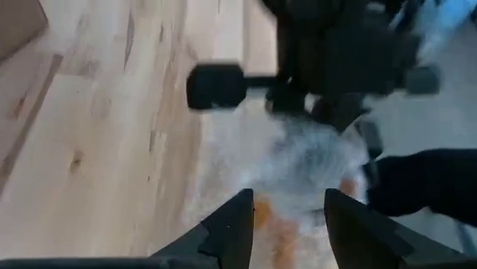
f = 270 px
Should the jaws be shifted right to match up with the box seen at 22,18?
No
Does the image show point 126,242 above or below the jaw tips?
Below
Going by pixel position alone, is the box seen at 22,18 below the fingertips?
No
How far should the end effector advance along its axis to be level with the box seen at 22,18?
Approximately 24.4 cm
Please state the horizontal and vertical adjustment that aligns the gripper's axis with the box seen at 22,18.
29.0 cm to the left / 9.5 cm up
